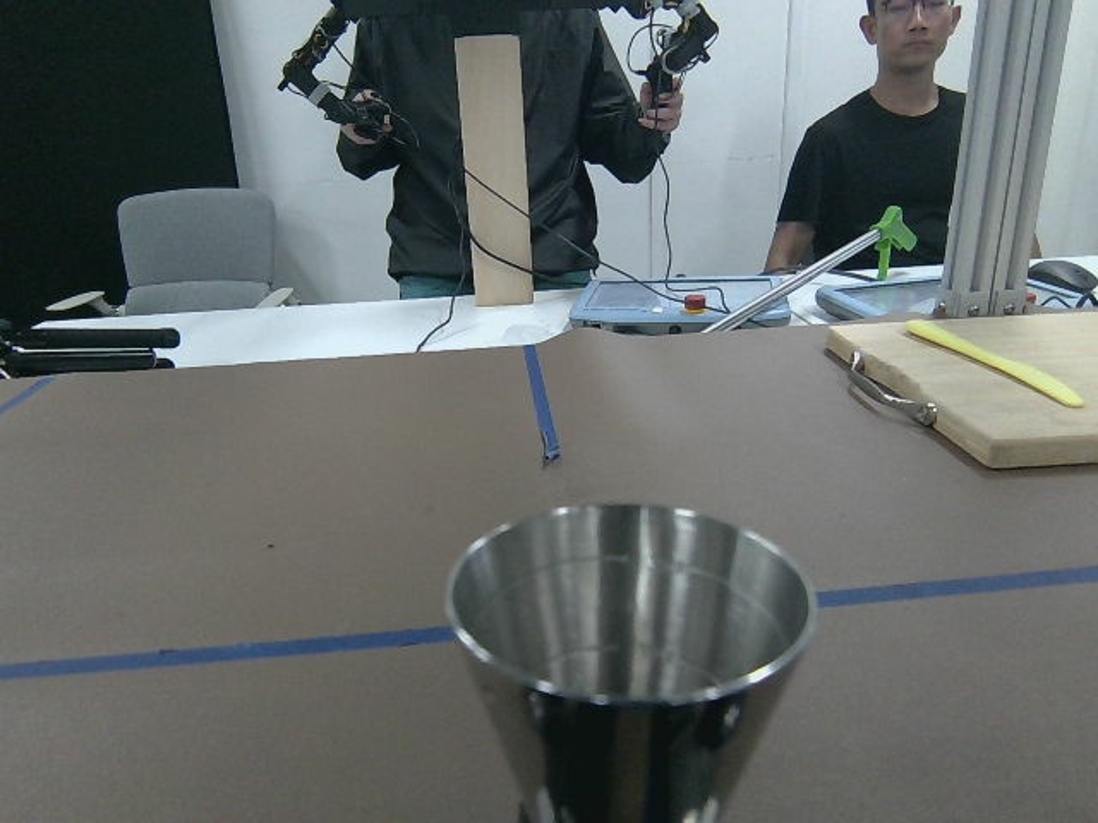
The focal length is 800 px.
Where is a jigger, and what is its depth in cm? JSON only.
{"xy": [635, 635], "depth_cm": 18.2}
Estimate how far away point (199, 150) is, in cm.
219.7
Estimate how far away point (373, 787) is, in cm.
24.8
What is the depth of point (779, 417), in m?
0.514
